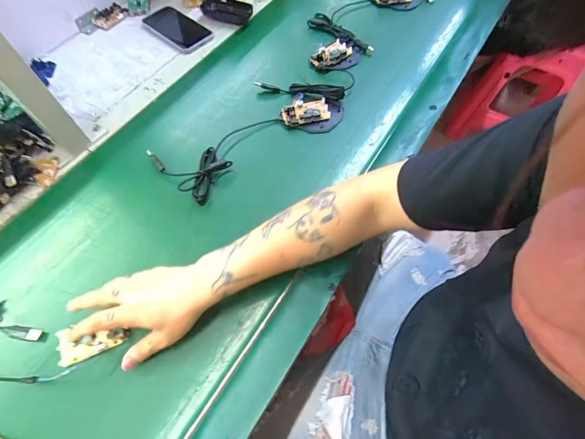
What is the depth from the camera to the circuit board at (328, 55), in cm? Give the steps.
Opposite edges: (311, 64), (350, 46)
True size parallel to the image plane ≈ 8.3 cm
Size in pixels = √((350 − 311)² + (64 − 46)²) = 43 px
Focal length ≈ 320 px
Depth = focal length × true size / size in pixels = 320 × 8.3 / 43 = 61.8 cm
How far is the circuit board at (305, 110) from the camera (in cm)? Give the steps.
Opposite edges: (281, 116), (328, 107)
True size parallel to the image plane ≈ 8.2 cm
Size in pixels = √((328 − 281)² + (116 − 107)²) = 48 px
Depth = focal length × true size / size in pixels = 320 × 8.2 / 48 = 54.7 cm
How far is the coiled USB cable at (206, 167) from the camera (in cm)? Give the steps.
Opposite edges: (146, 154), (282, 120)
True size parallel to the image plane ≈ 22.8 cm
Size in pixels = √((282 − 146)² + (154 − 120)²) = 140 px
Depth = focal length × true size / size in pixels = 320 × 22.8 / 140 = 52.1 cm
